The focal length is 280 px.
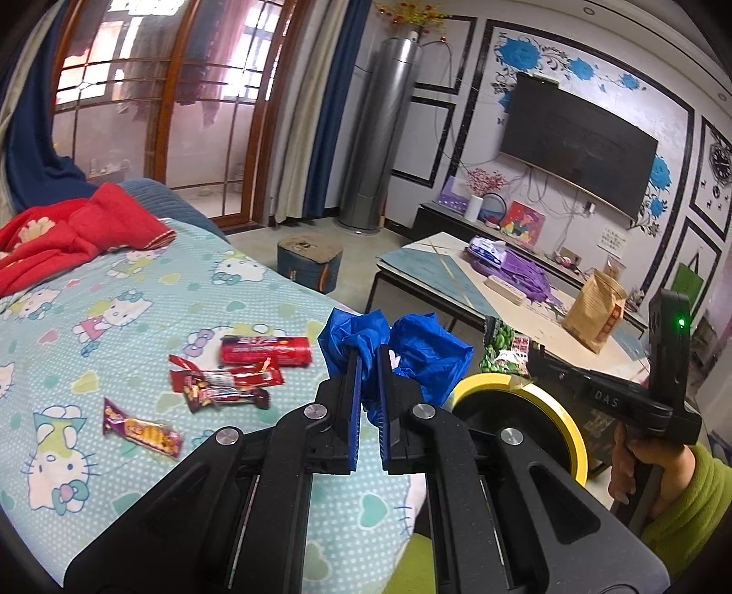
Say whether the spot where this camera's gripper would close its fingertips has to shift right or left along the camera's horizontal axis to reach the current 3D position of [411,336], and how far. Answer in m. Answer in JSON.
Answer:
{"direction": "right", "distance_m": 0.021}

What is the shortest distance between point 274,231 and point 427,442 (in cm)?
218.8

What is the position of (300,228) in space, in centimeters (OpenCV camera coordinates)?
(-53.9, -51.7, 223.3)

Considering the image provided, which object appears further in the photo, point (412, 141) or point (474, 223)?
point (412, 141)

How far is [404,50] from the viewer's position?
1.67m

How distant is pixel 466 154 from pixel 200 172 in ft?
6.76

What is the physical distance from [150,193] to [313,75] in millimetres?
1371

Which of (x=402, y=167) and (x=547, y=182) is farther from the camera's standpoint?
(x=402, y=167)

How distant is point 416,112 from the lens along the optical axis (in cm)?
212.6

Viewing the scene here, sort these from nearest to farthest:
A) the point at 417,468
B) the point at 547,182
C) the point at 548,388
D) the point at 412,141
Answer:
the point at 417,468, the point at 548,388, the point at 547,182, the point at 412,141

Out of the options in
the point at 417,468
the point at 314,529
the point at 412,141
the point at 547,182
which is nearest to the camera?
the point at 417,468

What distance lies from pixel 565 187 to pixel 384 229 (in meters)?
1.71

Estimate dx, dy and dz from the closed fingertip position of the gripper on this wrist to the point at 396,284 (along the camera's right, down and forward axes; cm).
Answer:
(9.9, -5.6, 79.0)

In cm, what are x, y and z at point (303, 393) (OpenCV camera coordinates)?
(-6.2, 10.0, 25.9)

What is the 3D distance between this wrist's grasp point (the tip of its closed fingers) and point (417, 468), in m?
0.07

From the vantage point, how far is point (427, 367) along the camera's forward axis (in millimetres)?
117

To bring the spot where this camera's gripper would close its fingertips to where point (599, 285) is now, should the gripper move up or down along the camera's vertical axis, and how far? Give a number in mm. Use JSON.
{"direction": "up", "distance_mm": 53}

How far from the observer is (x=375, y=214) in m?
2.44

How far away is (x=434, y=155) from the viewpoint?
2.20 m

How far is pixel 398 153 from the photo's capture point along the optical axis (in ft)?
7.78

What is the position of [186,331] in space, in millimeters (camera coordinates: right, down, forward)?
(-210, 47, 280)

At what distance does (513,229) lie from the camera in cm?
192.6

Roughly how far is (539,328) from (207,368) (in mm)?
907

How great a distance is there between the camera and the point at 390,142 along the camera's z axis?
2121mm

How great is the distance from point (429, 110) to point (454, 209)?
0.95m

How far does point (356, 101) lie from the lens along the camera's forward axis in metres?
2.06

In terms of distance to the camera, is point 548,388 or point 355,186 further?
point 355,186
